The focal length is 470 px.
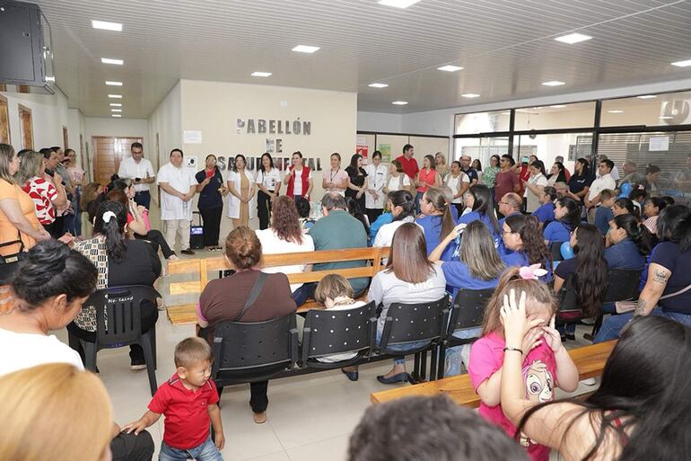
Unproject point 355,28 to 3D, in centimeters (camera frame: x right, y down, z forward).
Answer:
(11, -224, 517)

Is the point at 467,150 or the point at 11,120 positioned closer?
the point at 11,120

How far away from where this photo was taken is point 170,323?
14.8 feet

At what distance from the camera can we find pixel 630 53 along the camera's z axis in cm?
627

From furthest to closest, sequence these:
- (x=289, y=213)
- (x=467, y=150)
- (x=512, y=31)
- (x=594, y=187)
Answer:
(x=467, y=150) → (x=594, y=187) → (x=512, y=31) → (x=289, y=213)

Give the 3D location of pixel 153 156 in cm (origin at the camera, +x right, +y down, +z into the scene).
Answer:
(-749, -286, 1819)

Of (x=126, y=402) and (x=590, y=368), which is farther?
(x=126, y=402)

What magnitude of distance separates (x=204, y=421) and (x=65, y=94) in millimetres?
13155

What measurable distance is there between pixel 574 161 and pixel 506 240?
8.07 metres

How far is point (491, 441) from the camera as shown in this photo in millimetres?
622

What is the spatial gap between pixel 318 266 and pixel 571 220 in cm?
302

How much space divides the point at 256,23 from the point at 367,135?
770cm

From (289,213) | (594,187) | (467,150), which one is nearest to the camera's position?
(289,213)

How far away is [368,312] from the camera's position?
2.81 meters

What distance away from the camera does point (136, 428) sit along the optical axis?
198 cm

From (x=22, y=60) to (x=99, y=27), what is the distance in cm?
162

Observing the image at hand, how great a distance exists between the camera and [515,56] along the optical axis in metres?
6.53

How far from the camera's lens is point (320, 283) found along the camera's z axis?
10.1ft

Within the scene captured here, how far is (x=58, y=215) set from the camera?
20.4 feet

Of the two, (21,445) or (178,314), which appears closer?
(21,445)

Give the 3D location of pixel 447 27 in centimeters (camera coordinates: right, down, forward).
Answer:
(111, -222, 511)

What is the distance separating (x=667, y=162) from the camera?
869 centimetres

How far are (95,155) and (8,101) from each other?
1495 cm
